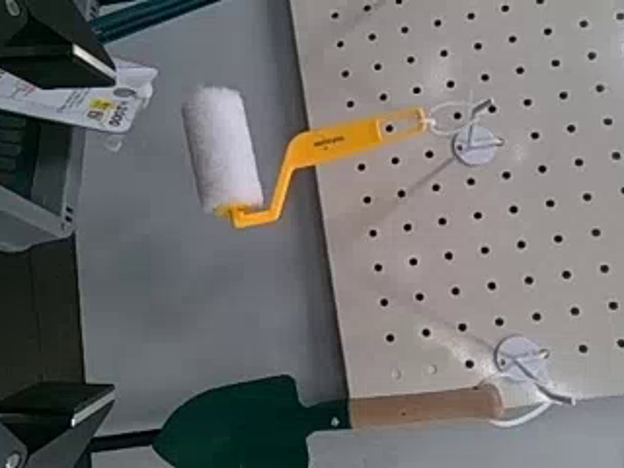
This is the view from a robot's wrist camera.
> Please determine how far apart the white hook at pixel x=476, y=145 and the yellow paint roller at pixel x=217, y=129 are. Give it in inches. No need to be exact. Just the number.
8
